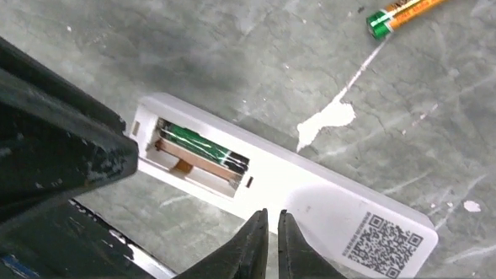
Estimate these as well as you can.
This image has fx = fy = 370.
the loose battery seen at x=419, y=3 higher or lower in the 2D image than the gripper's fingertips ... higher
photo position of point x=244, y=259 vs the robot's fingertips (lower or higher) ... lower
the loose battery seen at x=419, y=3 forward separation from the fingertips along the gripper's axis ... 6 cm
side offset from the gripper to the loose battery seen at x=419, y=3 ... right 6 cm
